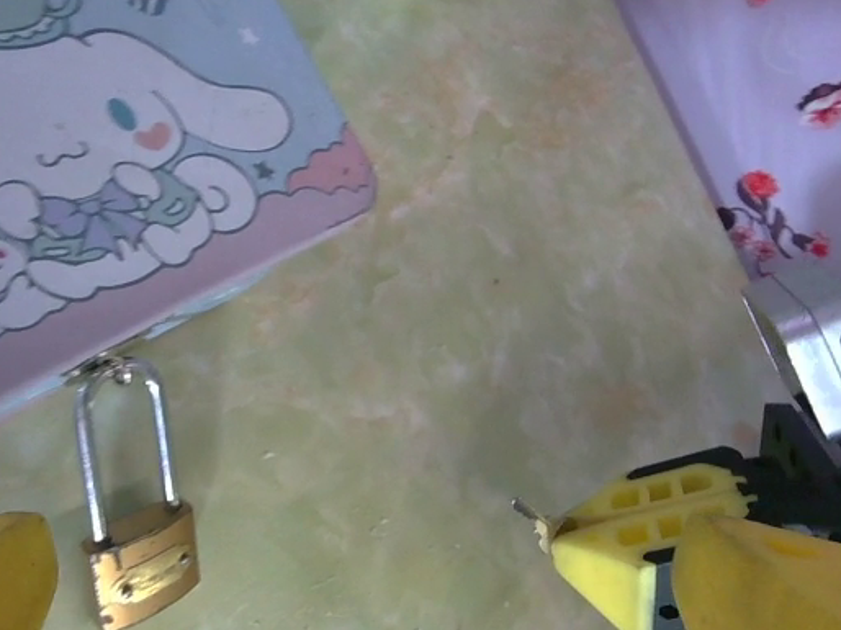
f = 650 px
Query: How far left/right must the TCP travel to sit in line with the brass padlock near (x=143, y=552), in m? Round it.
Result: 0.06 metres to the left.
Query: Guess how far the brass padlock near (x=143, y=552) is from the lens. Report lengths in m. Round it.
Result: 0.17 metres.
